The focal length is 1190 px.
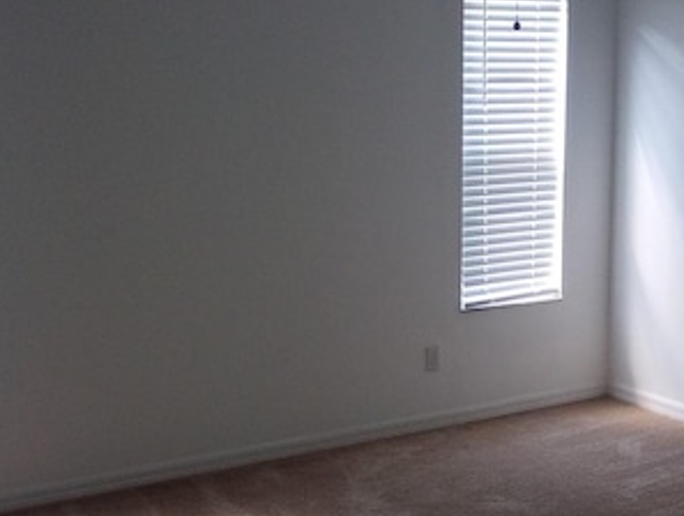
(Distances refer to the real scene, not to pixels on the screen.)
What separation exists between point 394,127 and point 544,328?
133 cm

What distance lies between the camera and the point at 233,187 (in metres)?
4.96

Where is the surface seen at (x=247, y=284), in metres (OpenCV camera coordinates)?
(-0.39, 0.11, 5.06)

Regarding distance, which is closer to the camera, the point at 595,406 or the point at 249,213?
the point at 249,213

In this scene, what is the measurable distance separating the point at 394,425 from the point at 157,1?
216cm

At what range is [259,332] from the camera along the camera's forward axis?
5112 mm

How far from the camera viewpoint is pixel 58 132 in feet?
15.1

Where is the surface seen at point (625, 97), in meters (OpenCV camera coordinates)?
(1.39, -0.79, 5.79)

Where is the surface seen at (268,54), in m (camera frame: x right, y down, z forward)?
(-0.30, -0.83, 4.95)

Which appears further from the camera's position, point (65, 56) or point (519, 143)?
point (519, 143)

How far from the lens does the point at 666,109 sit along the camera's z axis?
555cm

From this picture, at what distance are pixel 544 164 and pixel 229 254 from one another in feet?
5.55

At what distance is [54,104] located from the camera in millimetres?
4582

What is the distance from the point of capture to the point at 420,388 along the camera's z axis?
555 centimetres

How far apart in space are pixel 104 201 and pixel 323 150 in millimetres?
967

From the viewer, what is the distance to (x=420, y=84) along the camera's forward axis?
5.31m

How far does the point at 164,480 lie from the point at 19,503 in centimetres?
58

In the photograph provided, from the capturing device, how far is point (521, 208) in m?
5.72

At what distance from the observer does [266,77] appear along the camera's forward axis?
4964mm

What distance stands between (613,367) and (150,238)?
2566 millimetres
